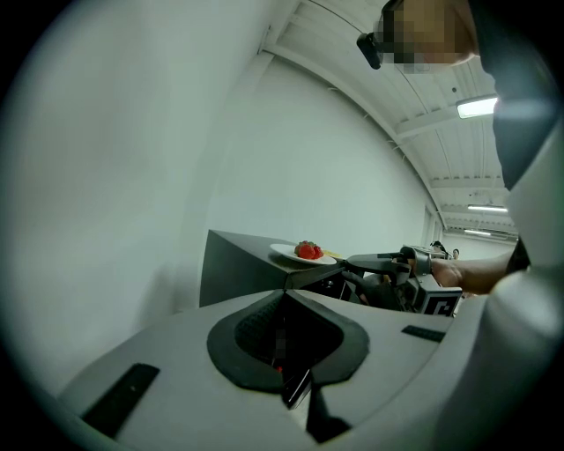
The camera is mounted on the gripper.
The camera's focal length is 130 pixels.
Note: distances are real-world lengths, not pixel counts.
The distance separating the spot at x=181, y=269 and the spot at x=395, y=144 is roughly 112.3 inches.
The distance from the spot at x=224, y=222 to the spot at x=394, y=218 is 81.3 inches.
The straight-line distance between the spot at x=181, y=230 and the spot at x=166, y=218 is 4.5 inches.
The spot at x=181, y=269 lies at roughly 27.2 inches from the camera.
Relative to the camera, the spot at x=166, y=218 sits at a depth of 25.2 inches.
